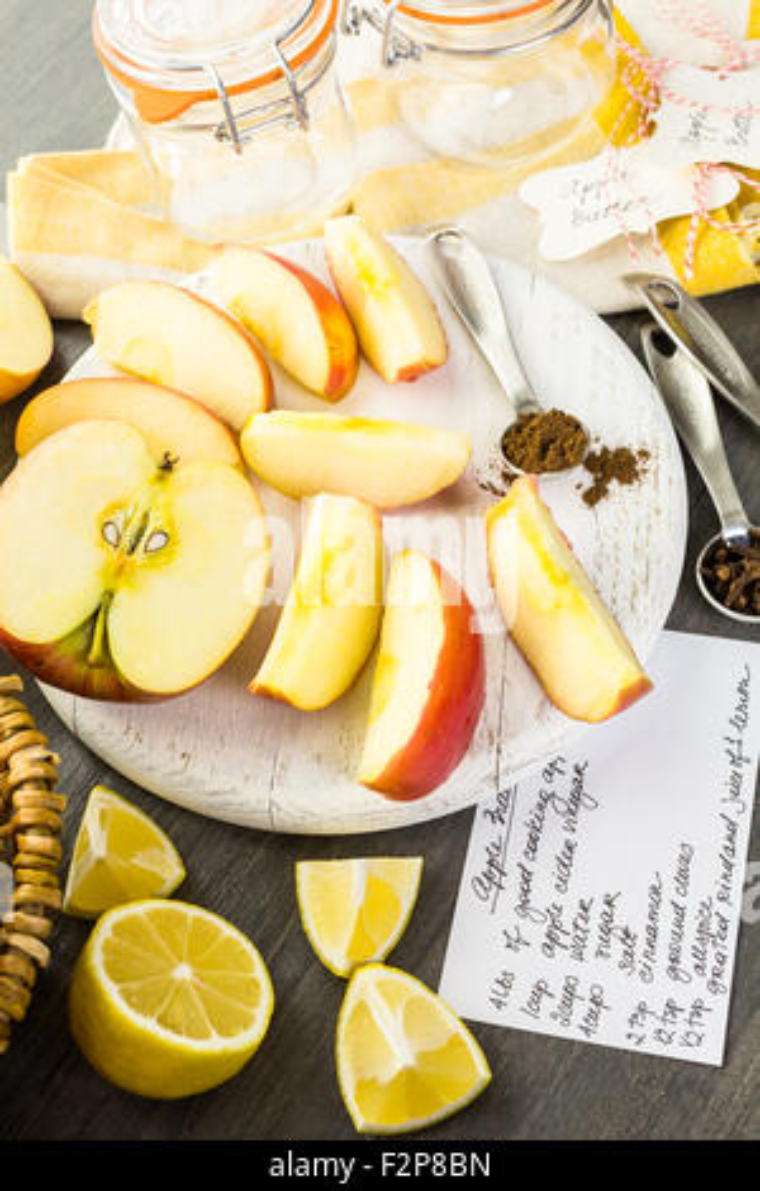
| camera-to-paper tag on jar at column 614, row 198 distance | 67.6 cm |
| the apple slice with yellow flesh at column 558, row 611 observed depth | 56.3 cm |
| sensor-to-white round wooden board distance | 57.0 cm |
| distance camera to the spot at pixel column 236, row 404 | 62.5 cm |
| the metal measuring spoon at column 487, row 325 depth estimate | 63.9 cm |
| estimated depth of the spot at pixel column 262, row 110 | 63.6 cm |
